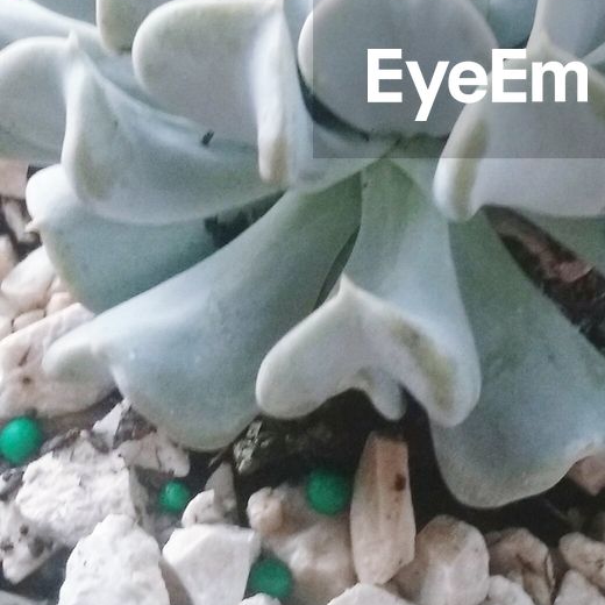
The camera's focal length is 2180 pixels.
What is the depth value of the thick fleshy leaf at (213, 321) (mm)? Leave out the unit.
240
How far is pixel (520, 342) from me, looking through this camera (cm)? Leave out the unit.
24.4
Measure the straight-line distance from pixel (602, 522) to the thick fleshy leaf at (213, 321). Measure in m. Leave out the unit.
0.053
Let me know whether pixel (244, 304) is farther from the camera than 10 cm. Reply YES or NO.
YES
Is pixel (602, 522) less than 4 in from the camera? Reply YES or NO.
NO
